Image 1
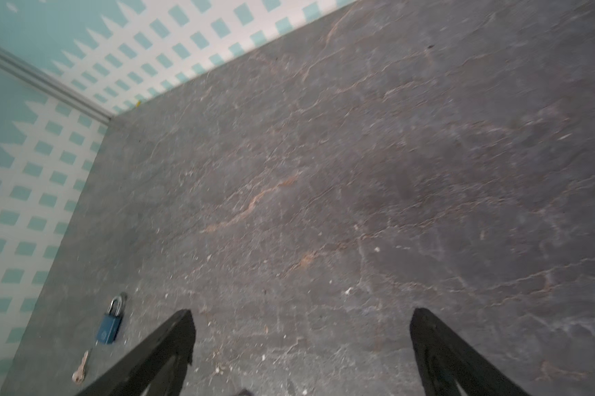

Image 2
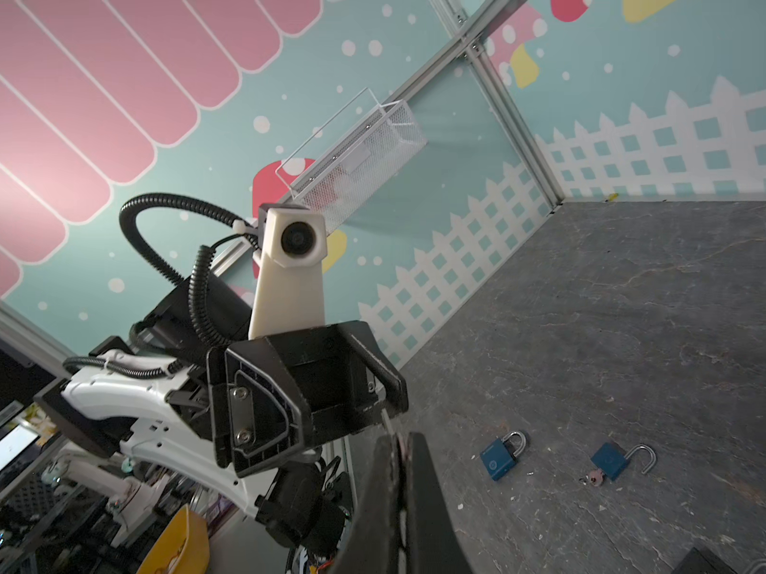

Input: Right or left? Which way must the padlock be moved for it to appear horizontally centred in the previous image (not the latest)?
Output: right
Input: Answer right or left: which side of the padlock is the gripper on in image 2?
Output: left
